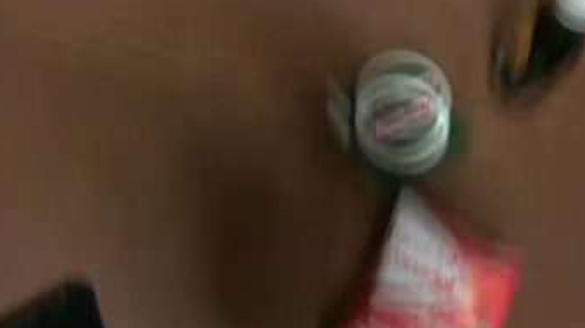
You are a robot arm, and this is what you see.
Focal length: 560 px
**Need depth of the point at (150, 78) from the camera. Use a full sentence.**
From the lens, the point at (150, 78) is about 33 centimetres away.

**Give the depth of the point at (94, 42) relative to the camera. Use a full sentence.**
Looking through the camera, the point at (94, 42) is about 34 centimetres away.

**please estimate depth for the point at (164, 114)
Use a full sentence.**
As far as I can tell, the point at (164, 114) is 32 centimetres from the camera.

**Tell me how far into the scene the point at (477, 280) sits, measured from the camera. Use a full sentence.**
The distance between the lens and the point at (477, 280) is 27 centimetres.

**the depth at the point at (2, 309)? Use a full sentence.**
The camera is separated from the point at (2, 309) by 29 centimetres.

